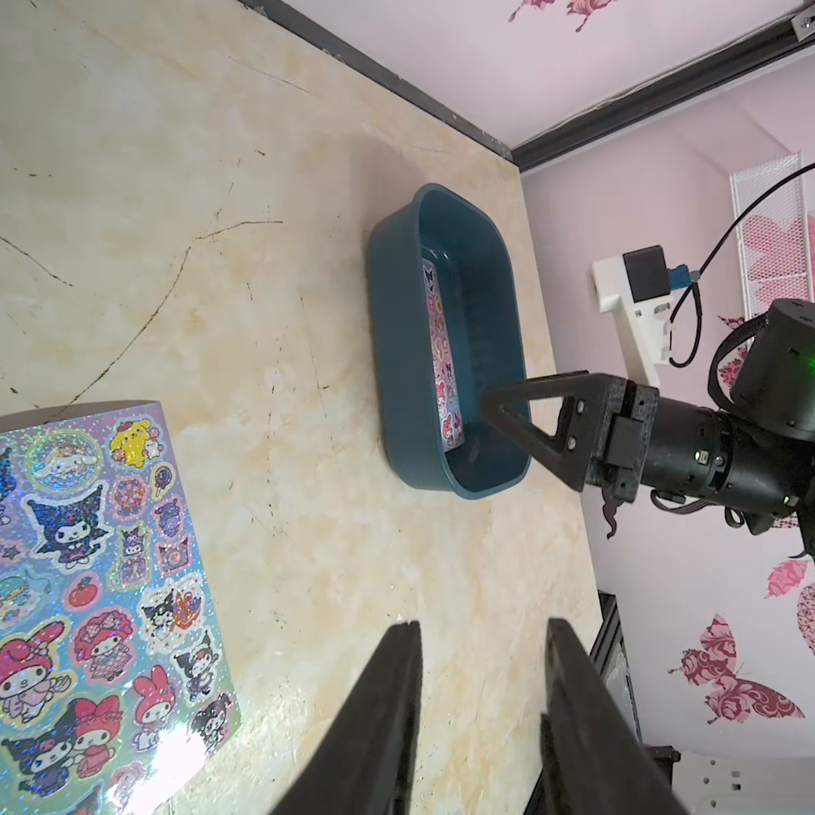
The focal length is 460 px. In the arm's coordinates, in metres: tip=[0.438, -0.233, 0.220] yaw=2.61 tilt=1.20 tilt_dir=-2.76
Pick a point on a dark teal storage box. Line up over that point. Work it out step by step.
Dark teal storage box: pixel (443, 230)
Going straight down, the gripper lands at: (84, 611)
Gap right in the picture ≈ 0.200 m
Gap up in the picture ≈ 0.303 m
Picture right, in the arm's axes = (cos(yaw), sin(yaw)) = (cos(2.61), sin(2.61)) = (-0.862, 0.507)
Picture up, in the arm's axes = (-sin(yaw), cos(yaw)) = (-0.507, -0.862)
Move = gap right · picture right + gap up · picture up = 0.200 · (-0.862, 0.507) + 0.303 · (-0.507, -0.862) = (-0.326, -0.160) m
New position = tip + move = (0.438, -0.233) + (-0.326, -0.160) = (0.112, -0.393) m
Length of the move = √((-0.326)² + (-0.160)²) = 0.363 m
Already lined up (within 0.02 m)? 0.363 ≥ 0.02, so no
